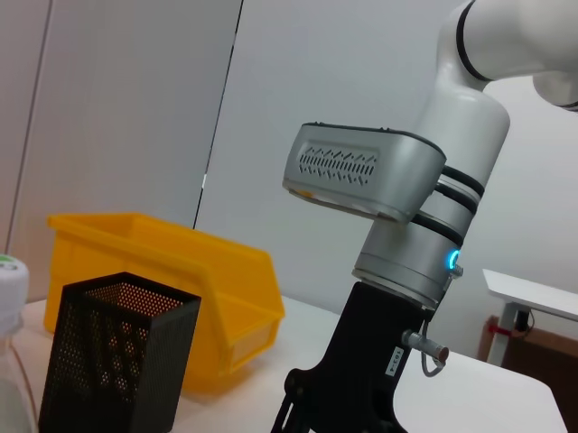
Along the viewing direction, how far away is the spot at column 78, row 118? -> I'd estimate 631 mm.
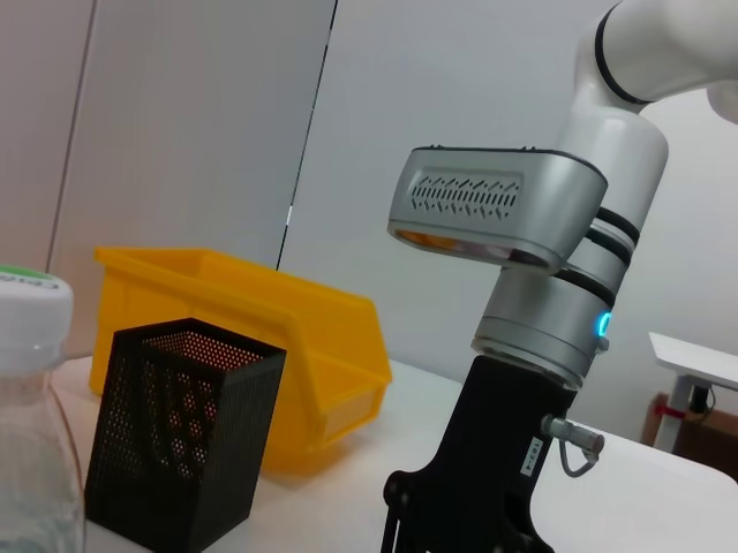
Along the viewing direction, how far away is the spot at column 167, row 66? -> I'd estimate 657 mm.
